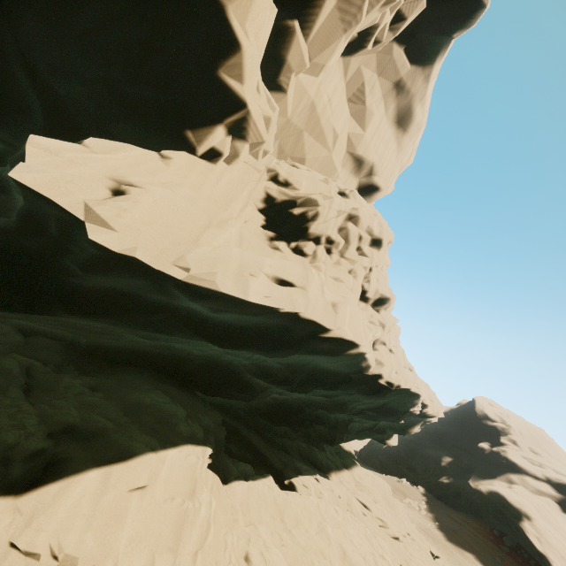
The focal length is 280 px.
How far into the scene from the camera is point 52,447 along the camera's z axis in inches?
273

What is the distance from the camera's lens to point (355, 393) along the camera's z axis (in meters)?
13.2

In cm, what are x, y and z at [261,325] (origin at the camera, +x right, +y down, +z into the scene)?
(-53, 103, 695)

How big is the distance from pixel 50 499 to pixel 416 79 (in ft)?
95.7

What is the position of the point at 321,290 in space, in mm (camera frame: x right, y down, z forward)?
(1115, 218, 8203)

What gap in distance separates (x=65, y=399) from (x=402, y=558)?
18081 millimetres

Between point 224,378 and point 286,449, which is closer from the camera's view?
point 224,378

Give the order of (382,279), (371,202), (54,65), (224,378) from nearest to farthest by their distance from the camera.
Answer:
1. (54,65)
2. (382,279)
3. (224,378)
4. (371,202)

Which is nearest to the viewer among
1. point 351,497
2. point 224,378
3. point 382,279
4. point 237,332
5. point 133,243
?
point 133,243

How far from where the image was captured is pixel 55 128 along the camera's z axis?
8.96m

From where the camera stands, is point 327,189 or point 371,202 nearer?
point 327,189

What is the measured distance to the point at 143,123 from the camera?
8.58 metres

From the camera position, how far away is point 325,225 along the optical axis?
10.8 meters

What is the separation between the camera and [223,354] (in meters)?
11.4

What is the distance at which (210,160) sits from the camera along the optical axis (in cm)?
962

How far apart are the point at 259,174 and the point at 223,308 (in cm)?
846

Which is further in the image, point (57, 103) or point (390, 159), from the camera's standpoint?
point (390, 159)

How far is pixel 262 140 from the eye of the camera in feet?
34.7

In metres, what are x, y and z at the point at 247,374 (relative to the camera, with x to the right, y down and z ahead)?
(-1.79, 4.58, 14.16)

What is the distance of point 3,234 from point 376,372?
38.4ft

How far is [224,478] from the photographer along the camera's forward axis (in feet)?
38.3

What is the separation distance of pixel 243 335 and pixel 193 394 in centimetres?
884

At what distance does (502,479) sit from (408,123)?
168ft
